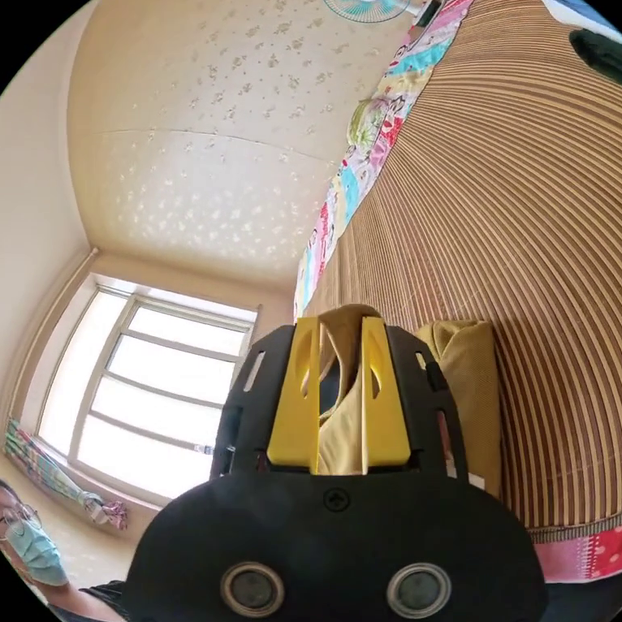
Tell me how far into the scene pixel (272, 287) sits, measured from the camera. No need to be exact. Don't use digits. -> eight feet
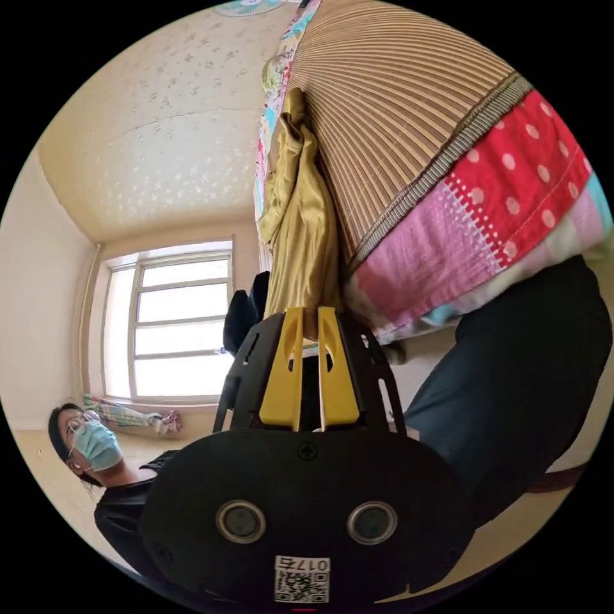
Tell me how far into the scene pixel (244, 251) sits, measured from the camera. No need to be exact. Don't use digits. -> seven feet
